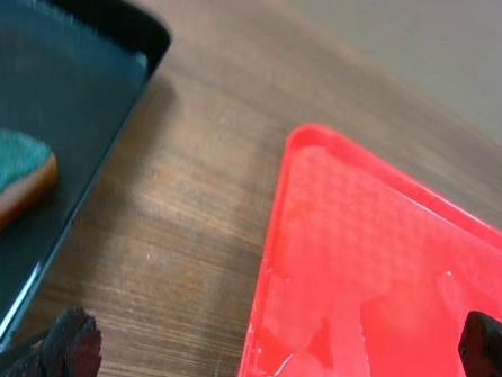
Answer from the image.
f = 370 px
Operator: What is the remaining forward travel for the fingers to reach the glossy black tray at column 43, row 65 (centimetres)? Return JSON.
Robot: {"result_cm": 17.7}
Operator: What left-right shift would put the TCP in line with the glossy black tray (centimetres)? Return JSON. Use signs: + is right.
Robot: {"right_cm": -15.2}
Operator: Vertically, in the tool's frame, how far is it from the tool tip's line to the glossy black tray (centimetres)? Return JSON. Positive means down.
Robot: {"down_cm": -4.9}
